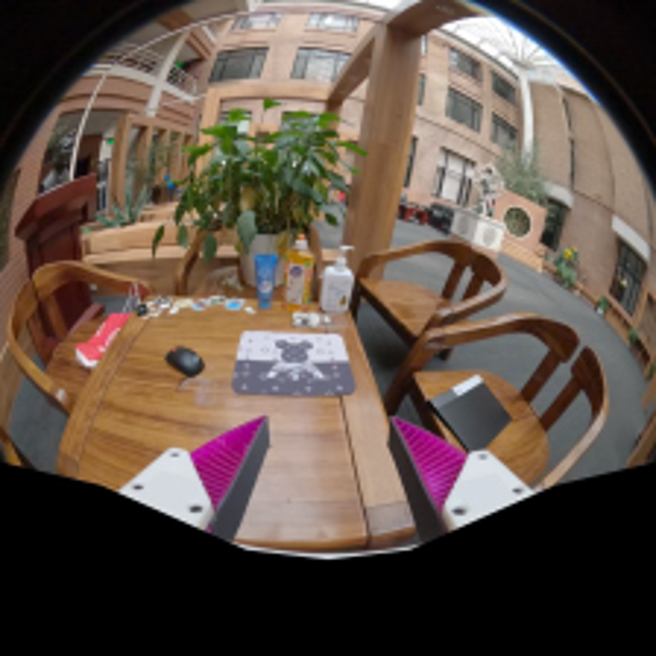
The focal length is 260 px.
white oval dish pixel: no white oval dish in view
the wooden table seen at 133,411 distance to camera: 0.36 meters
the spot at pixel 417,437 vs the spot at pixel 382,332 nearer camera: the spot at pixel 417,437
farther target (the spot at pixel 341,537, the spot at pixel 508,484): the spot at pixel 341,537
